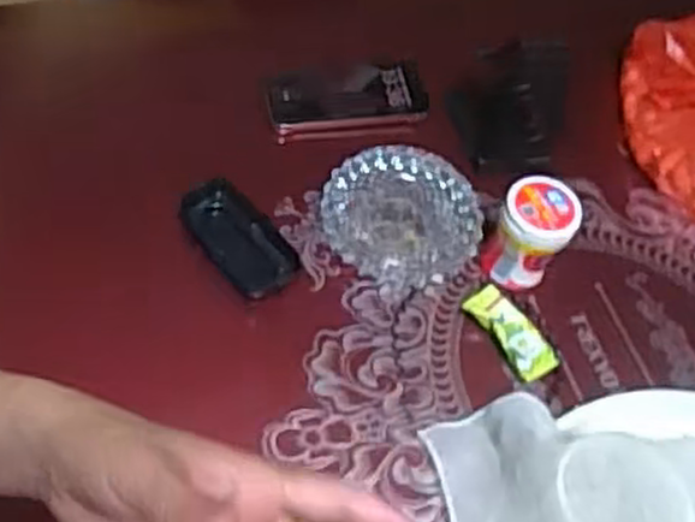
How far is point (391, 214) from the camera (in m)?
0.73
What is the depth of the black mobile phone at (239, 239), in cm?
72.7
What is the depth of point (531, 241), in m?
0.67
